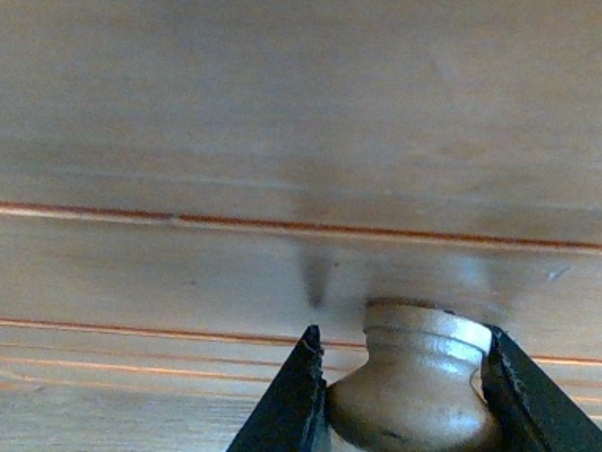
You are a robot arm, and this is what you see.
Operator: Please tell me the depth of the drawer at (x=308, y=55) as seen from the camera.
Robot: 2 inches
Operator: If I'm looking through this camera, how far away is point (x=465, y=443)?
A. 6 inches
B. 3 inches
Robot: B
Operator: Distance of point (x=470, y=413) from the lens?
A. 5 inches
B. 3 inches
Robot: B
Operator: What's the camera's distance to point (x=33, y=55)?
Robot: 2 inches
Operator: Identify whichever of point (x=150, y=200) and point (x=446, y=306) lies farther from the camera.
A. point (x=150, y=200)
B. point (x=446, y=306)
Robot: B
